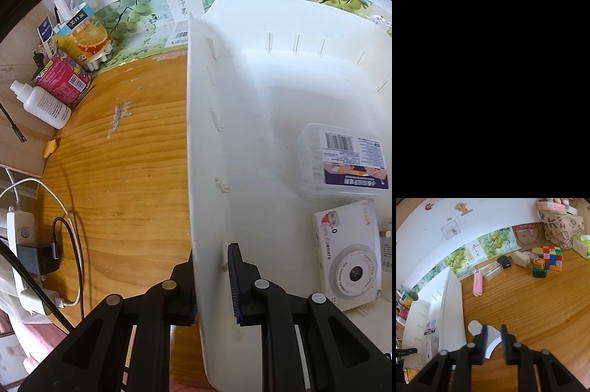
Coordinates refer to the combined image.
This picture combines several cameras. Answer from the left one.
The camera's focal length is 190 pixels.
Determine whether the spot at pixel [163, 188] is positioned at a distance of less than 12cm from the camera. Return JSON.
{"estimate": false}
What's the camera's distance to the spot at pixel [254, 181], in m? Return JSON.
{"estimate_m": 0.151}
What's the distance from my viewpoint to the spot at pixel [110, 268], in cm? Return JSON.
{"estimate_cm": 17.8}
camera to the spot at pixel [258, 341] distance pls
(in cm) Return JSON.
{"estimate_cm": 12.0}
